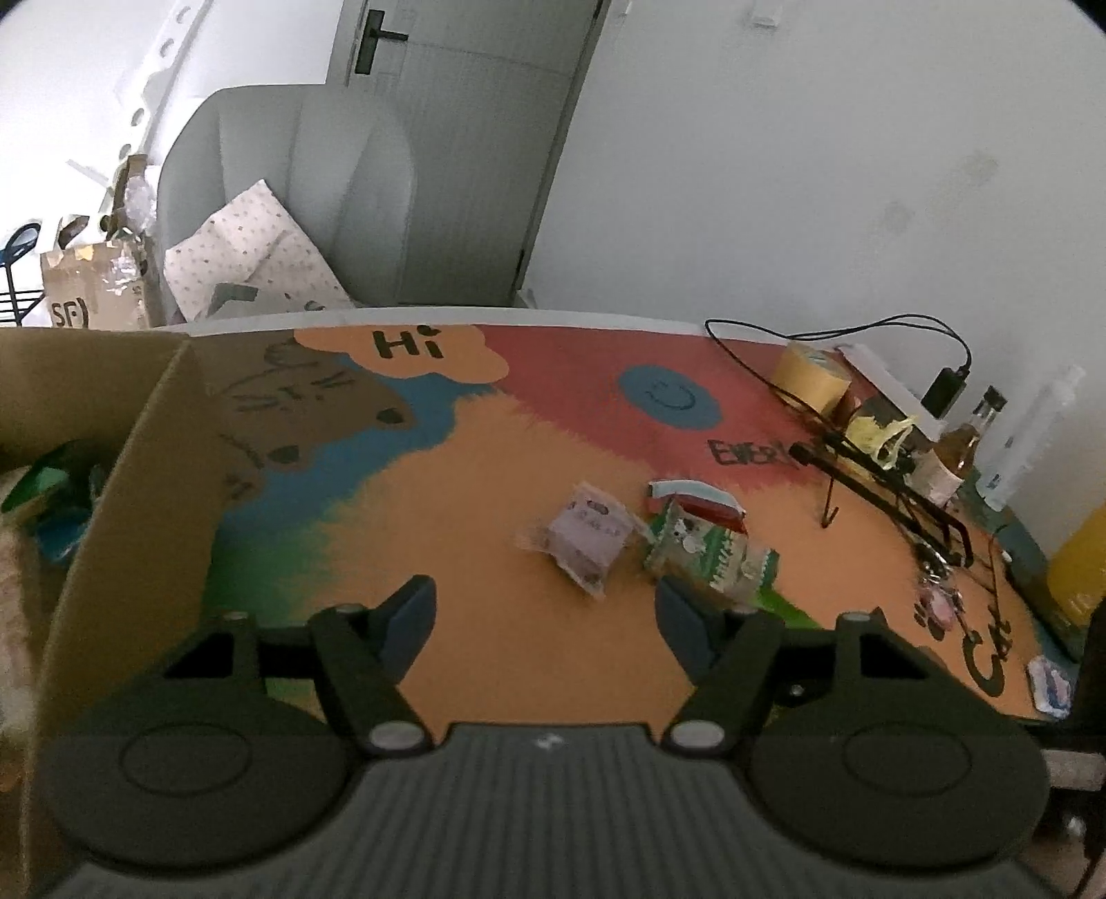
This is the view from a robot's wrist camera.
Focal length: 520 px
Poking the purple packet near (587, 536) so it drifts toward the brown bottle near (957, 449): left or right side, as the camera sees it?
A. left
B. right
A
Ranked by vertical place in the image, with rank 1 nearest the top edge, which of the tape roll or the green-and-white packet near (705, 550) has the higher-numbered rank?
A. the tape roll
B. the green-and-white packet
B
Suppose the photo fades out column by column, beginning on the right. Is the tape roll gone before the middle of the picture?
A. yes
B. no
A
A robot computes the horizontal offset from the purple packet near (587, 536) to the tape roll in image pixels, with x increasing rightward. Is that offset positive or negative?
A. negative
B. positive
B
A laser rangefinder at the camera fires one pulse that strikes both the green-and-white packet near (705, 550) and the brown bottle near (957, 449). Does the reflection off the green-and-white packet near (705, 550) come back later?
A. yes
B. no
B
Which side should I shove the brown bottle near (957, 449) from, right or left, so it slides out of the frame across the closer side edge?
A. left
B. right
A
